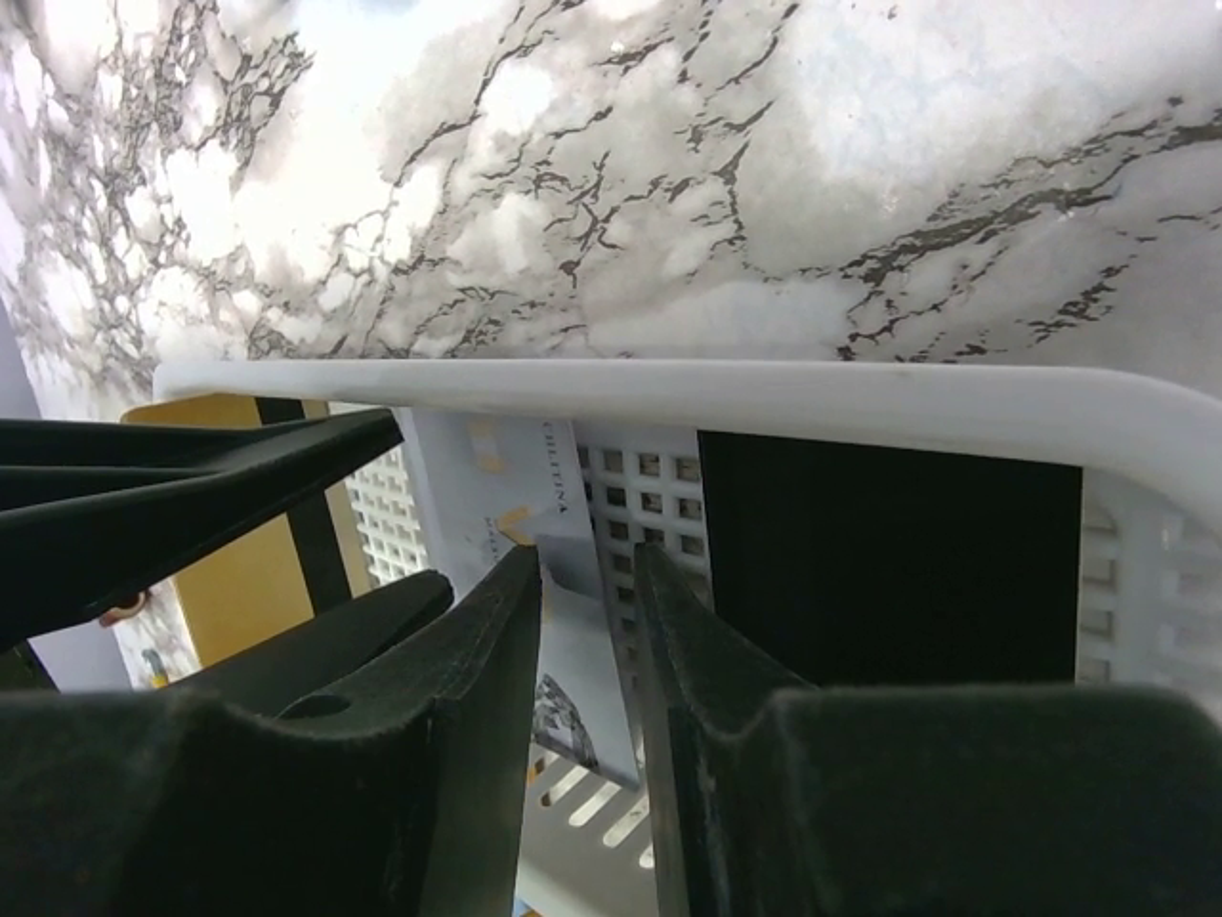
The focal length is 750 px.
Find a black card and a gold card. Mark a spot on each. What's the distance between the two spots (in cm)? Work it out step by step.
Black card: pixel (879, 554), depth ≈ 11.8 cm
Gold card: pixel (251, 583), depth ≈ 23.4 cm
Offset across the image ≈ 15.8 cm
Depth offset = 23.4 − 11.8 = 11.6 cm
Straight-line distance = √(offset across the image² + depth offset²) = √(15.8² + 11.6²) = 19.6 cm
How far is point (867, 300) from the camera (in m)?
0.111
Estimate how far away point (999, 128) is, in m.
0.094
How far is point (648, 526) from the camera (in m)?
0.151
